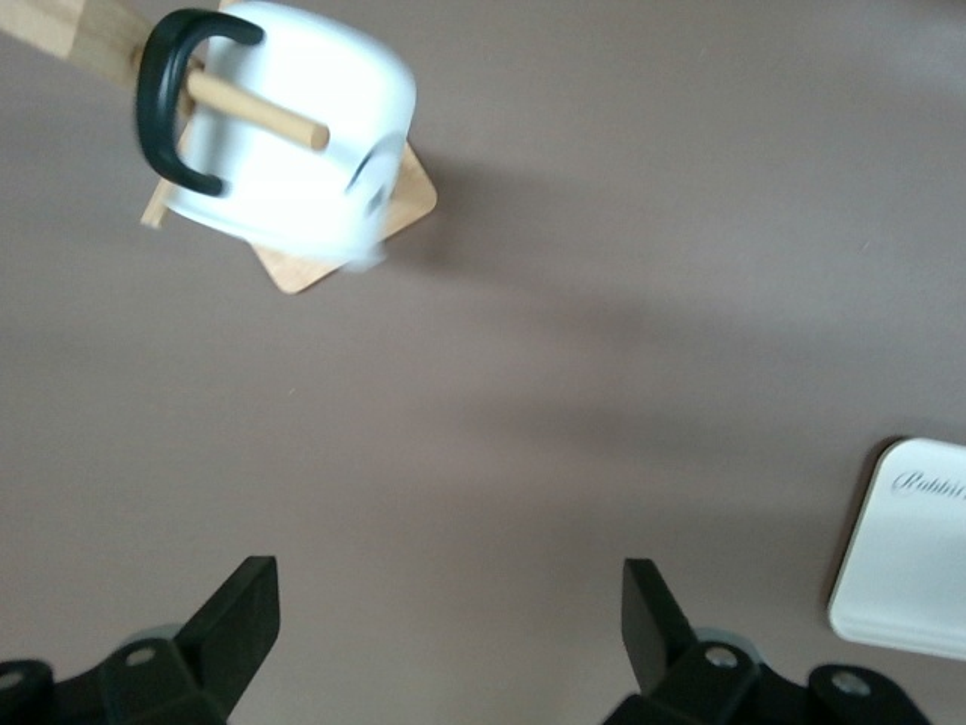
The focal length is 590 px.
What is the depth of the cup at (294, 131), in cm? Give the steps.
Actual span ≈ 9.9 cm
Opposite edges: (137, 98), (400, 154)
Span in pixels = √((400 - 137)² + (154 - 98)²) = 269 px
Depth = focal length · actual span / span in pixels = 590 · 9.9 / 269 = 21.7 cm
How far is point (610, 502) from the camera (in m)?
0.573
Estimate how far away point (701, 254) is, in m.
0.533
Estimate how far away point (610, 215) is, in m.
0.523
